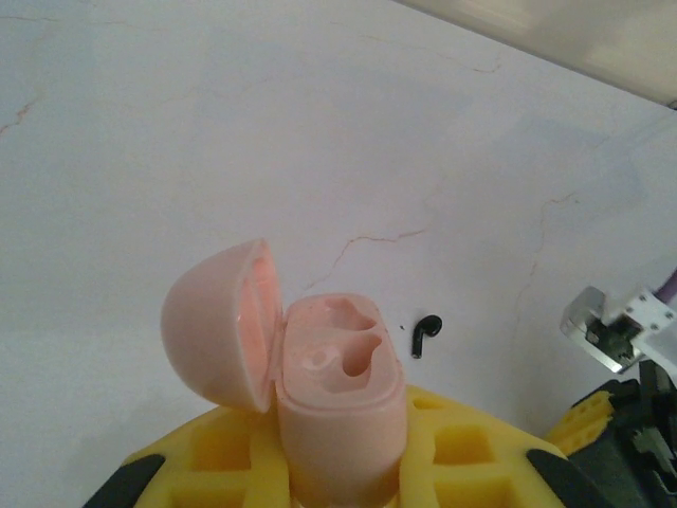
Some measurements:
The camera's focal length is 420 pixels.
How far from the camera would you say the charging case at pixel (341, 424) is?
Somewhere near 6.2 centimeters.
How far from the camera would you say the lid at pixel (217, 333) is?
Somewhere near 6.4 centimeters.
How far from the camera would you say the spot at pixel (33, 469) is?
Somewhere near 17.7 centimeters.
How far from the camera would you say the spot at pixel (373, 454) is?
Somewhere near 6.5 centimeters.
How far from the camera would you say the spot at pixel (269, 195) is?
Somewhere near 28.4 centimeters.
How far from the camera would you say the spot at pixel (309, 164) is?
Somewhere near 31.0 centimeters.
